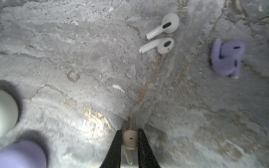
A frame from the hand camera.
Prompt: sideways move needed to align with the loose cream earbud at (x=129, y=139)?
Response: 1 mm to the right

